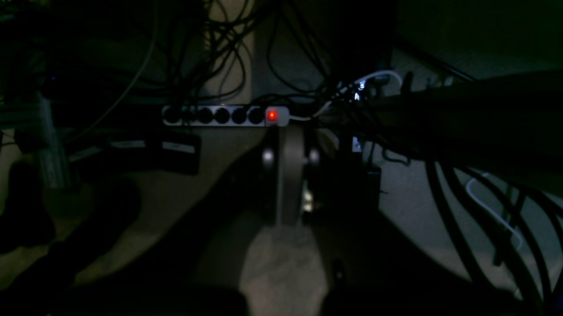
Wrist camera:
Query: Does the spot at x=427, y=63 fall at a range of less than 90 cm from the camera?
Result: yes
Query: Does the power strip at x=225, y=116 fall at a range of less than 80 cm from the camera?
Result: yes
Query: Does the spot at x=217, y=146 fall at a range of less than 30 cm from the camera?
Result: no
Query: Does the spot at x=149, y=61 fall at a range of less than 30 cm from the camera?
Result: no
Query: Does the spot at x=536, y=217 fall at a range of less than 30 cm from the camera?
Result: no
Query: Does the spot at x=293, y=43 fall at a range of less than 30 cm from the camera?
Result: no
